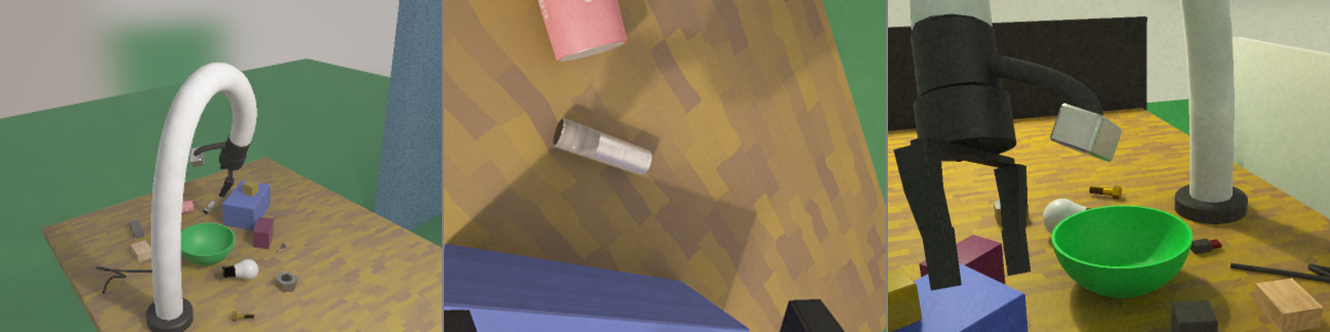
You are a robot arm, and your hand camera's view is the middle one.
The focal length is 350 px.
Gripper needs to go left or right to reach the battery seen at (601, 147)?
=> left
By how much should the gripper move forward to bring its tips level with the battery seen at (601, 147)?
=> 0.098m
